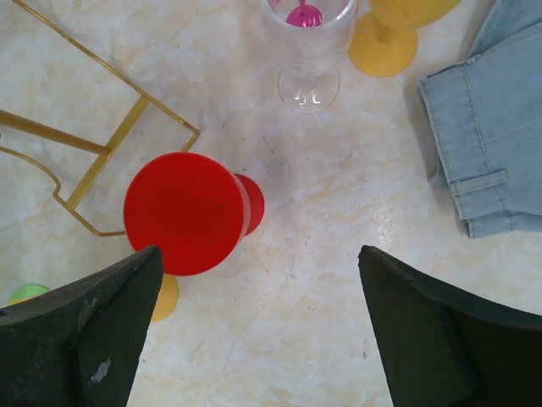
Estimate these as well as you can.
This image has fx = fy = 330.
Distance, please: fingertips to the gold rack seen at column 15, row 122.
~8.4 in
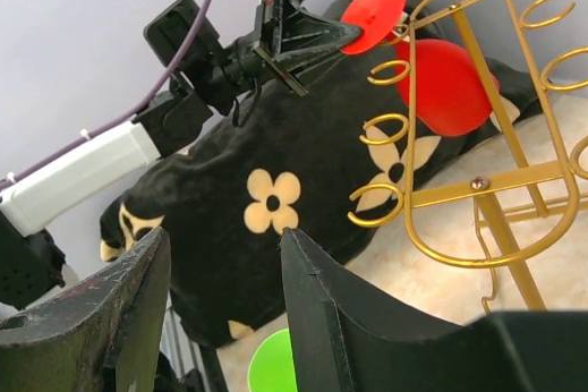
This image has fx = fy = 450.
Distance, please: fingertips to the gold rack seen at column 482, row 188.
~6.0 in
